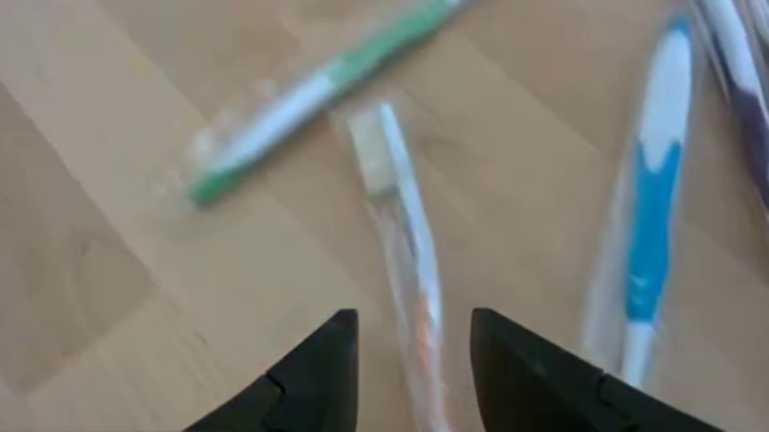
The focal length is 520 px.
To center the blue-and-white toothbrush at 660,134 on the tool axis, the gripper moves 87 millimeters right and 29 millimeters up.
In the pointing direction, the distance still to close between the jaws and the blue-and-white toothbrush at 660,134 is 75 millimeters.
